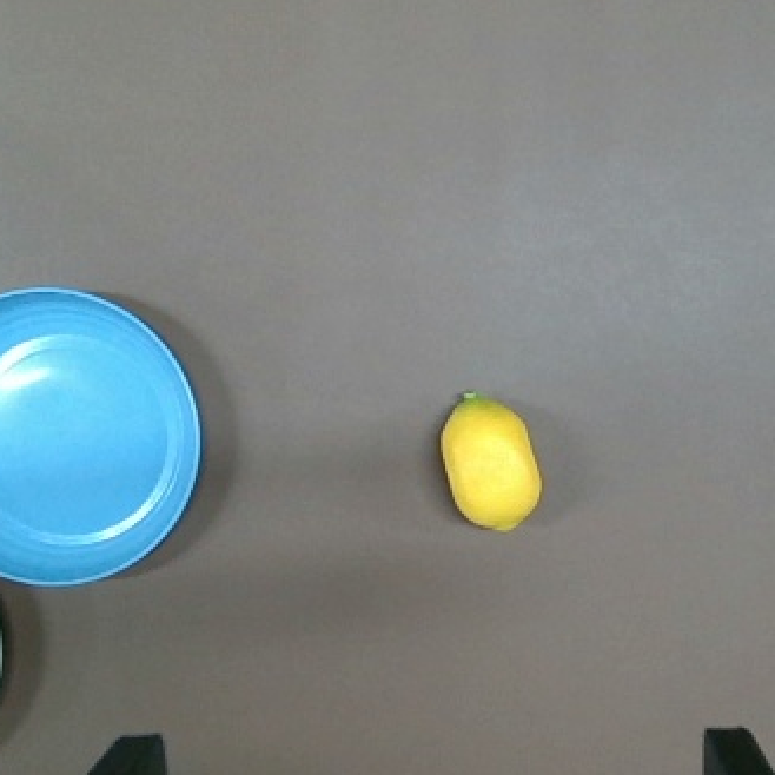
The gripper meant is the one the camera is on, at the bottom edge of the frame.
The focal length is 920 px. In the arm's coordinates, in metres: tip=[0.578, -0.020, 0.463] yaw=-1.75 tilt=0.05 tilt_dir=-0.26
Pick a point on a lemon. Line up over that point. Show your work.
Lemon: pixel (484, 436)
Going straight down, the gripper lands at: (471, 463)
Error right in the picture ≈ 0.008 m
Error up in the picture ≈ 0.016 m
Picture right, in the arm's axes = (cos(yaw), sin(yaw)) = (cos(-1.75), sin(-1.75)) = (-0.178, -0.984)
Picture up, in the arm's axes = (-sin(yaw), cos(yaw)) = (0.984, -0.178)
Move = error right × picture right + error up × picture up = 0.008 × (-0.178, -0.984) + 0.016 × (0.984, -0.178) = (0.014, -0.011) m
New position = tip + move = (0.578, -0.020) + (0.014, -0.011) = (0.592, -0.031) m
Distance to move = √(0.014² + (-0.011)²) = 0.018 m
Lined up before moving (within 0.02 m)? 0.018 < 0.02, so yes
